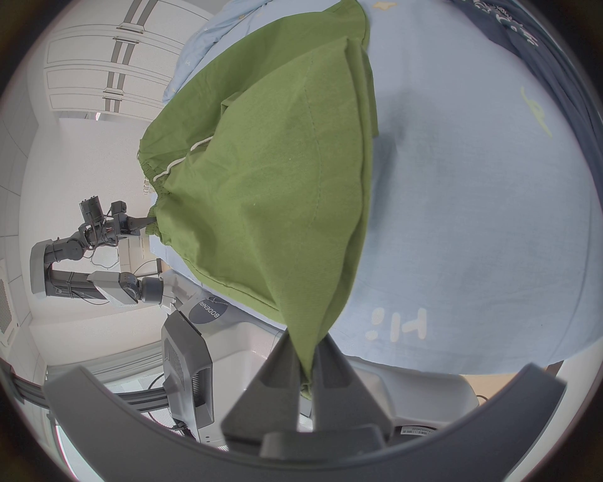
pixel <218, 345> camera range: 0.19 m
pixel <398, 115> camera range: 0.10 m
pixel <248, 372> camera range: 0.19 m
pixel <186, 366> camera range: 0.16 m
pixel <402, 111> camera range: 0.10 m
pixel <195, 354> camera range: 0.17 m
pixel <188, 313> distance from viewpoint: 0.25 m
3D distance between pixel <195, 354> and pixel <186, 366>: 0.02 m
